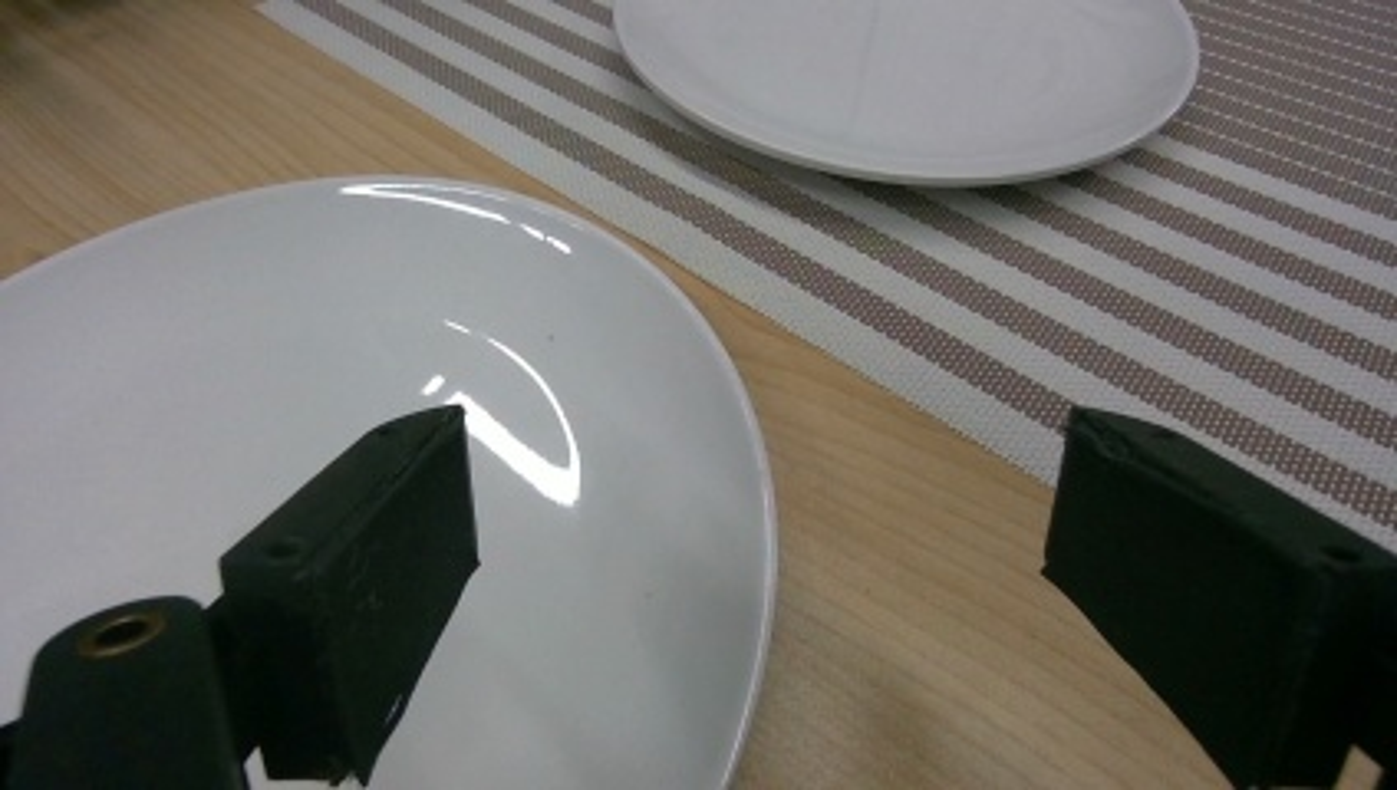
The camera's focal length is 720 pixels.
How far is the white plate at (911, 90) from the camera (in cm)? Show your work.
True span ≈ 16.4 cm
Opposite edges: (660, 92), (1187, 92)
Span in the image = 1187 − 660 = 527 px
Distance from the camera = focal length × true span / span in the image = 720 × 16.4 / 527 = 22.4 cm
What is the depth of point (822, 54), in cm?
26.2
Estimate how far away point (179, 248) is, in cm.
18.1
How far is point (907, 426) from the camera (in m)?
0.173
